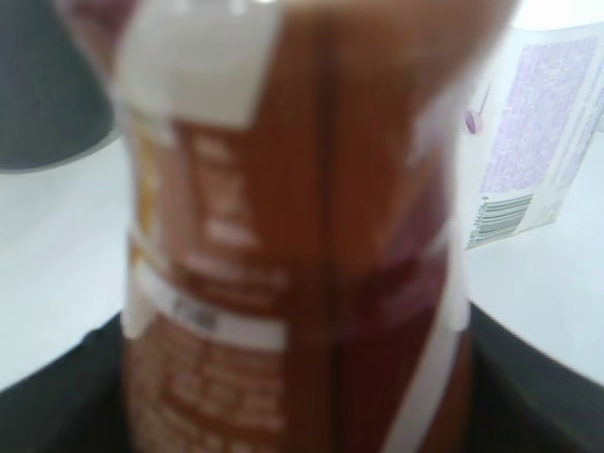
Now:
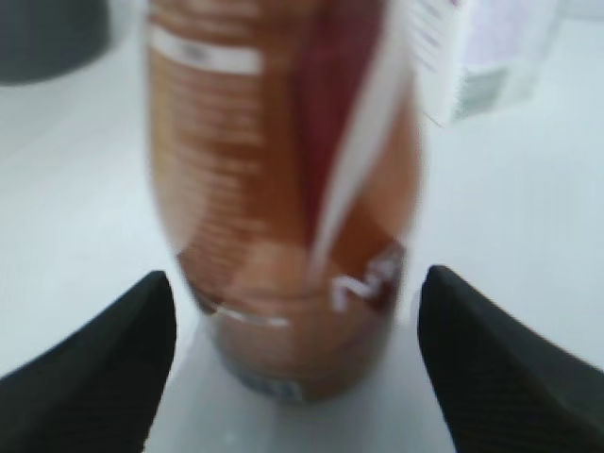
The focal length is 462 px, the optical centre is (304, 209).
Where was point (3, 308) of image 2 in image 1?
out of view
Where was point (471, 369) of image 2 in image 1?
on the gripper
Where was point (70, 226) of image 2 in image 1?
[44, 310]
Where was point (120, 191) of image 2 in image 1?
[102, 267]
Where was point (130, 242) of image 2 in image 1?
hidden
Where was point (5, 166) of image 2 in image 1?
out of view
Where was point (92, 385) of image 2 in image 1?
on the gripper
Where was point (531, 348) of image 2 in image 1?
on the gripper
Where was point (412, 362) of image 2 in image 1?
out of view
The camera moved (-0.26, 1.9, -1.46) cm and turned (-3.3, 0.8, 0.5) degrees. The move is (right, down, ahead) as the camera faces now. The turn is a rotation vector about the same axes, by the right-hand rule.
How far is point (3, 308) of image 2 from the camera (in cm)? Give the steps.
Same point in image 1: out of view, so can't triangulate
Depth by eye ≈ 14.6 cm
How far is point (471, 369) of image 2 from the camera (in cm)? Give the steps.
Same point in image 1: it moves with the camera, so can't triangulate
Depth by eye ≈ 9.1 cm
